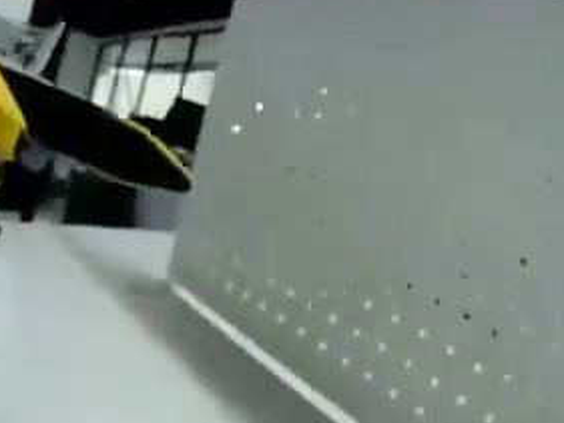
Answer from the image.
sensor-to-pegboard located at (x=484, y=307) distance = 26.3 cm.
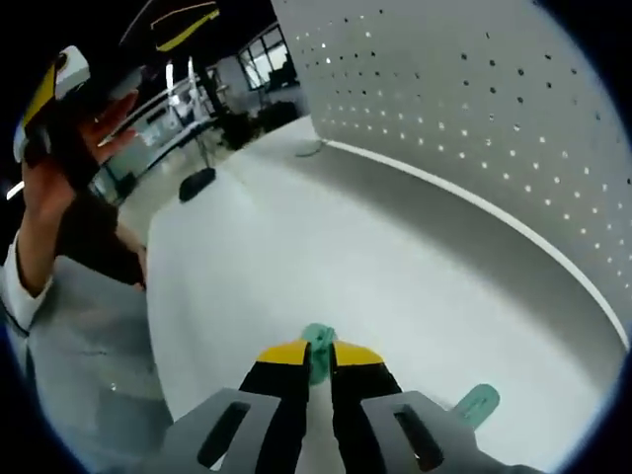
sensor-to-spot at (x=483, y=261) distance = 14.0 cm.
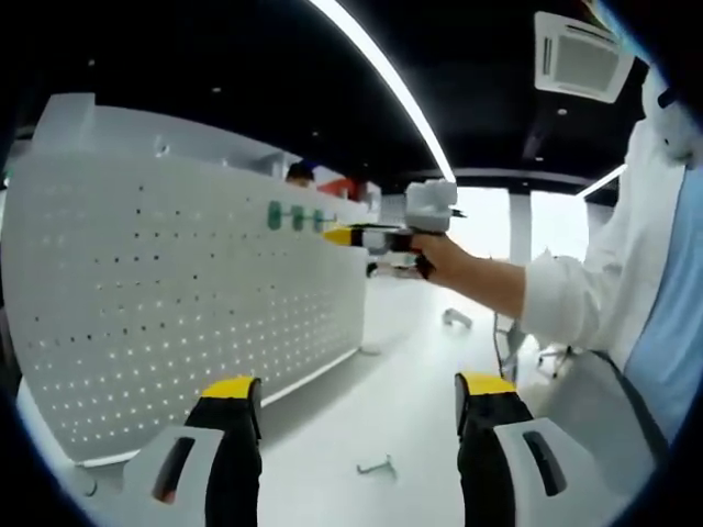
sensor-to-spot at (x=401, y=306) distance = 105.6 cm.
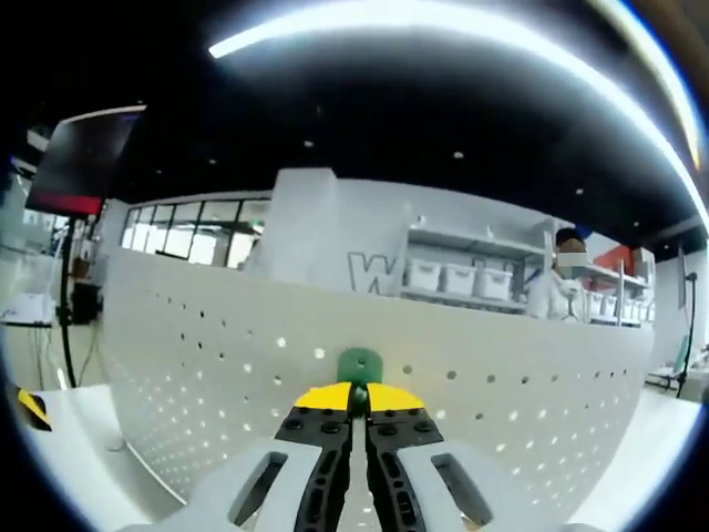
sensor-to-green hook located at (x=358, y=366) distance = 12.2 cm.
